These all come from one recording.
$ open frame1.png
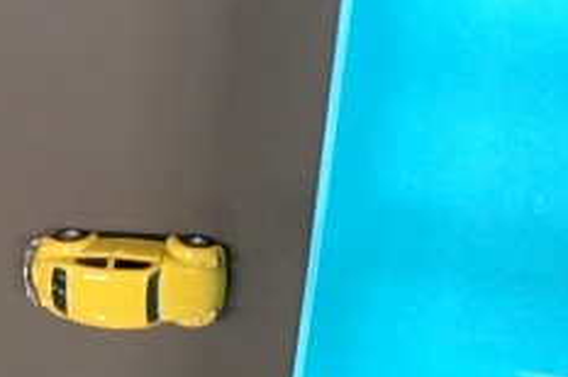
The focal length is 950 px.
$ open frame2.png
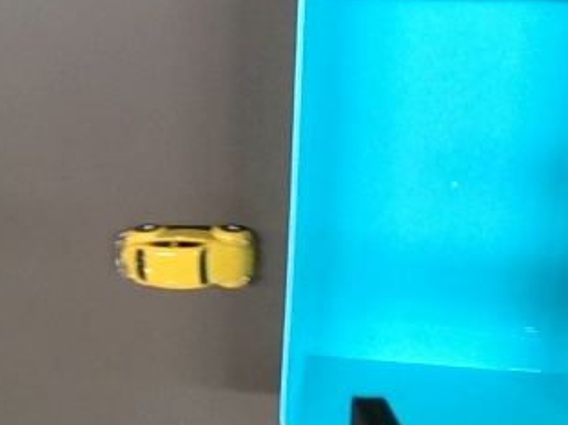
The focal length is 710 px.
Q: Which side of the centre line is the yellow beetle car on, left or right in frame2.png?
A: left
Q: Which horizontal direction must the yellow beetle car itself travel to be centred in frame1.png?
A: right
